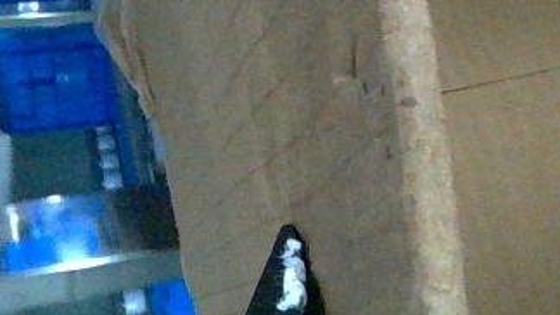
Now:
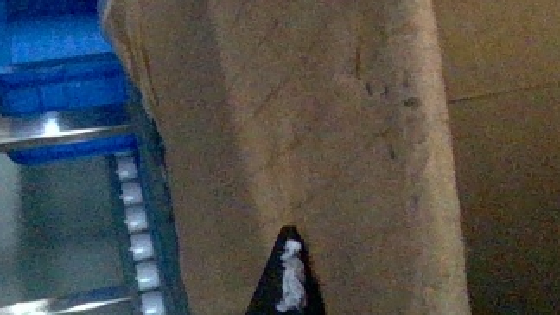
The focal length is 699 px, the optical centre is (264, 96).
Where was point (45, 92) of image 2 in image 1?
[35, 60]
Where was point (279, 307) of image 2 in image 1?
on the gripper
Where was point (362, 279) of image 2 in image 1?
on the gripper
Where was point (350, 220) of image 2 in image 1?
on the gripper
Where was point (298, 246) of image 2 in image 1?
on the gripper
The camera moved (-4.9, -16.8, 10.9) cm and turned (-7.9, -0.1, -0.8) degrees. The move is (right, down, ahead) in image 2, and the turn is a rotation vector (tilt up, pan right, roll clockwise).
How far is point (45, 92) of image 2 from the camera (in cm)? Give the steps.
Same point in image 1: (35, 60)
Lens distortion: small
With the camera's turn undone = (35, 60) rotated by (7.9, 0.1, 0.8) degrees = (34, -41)
Disparity in y = -41 - 92 = -133 px
Pixels from centre = -41 - 96 = -137 px
Depth = (focal length * move down - pixels from centre * move ahead) / disparity = (699 * (-16.8) - (-137) * 10.9) / (-133) = (-11743.2 - (-1493.3)) / (-133) = -10249.9 / (-133) = 77.1 cm
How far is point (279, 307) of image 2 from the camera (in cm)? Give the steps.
Same point in image 1: it moves with the camera, so can't triangulate
Depth by eye ~ 7.3 cm
